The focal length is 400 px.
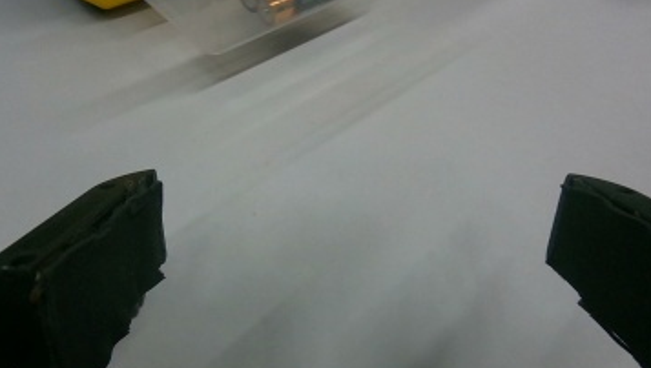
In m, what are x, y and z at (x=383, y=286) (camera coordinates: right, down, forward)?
(0.020, 0.035, 0.134)

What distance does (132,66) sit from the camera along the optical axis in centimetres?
19.8

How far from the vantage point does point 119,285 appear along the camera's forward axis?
7.1 cm

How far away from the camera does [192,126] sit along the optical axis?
17.4 centimetres

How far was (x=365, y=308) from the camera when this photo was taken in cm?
12.9

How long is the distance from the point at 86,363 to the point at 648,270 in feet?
0.310

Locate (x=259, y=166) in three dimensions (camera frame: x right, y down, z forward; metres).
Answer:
(-0.027, -0.007, 0.163)

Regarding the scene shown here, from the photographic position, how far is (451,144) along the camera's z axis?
17.8 centimetres

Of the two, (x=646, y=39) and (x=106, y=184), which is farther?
(x=646, y=39)

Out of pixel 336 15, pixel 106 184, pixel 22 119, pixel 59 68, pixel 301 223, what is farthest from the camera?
pixel 336 15

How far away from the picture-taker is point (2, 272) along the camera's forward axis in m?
0.054

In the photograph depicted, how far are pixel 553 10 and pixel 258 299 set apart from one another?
0.270m

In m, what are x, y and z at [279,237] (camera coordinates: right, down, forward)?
(-0.016, 0.019, 0.143)

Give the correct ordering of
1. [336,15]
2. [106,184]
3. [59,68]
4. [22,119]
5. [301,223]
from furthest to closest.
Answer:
[336,15] > [59,68] > [22,119] > [301,223] > [106,184]

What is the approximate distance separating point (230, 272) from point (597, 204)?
0.105 metres

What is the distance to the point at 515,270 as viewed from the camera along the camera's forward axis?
0.465 ft

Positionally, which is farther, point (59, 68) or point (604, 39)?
point (604, 39)

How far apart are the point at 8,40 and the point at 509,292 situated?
26.8 cm

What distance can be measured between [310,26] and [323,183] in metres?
0.118

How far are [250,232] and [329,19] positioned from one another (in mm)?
154

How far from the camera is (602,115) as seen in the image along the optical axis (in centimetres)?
19.9

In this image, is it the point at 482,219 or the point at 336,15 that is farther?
the point at 336,15

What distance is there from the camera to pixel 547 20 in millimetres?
254
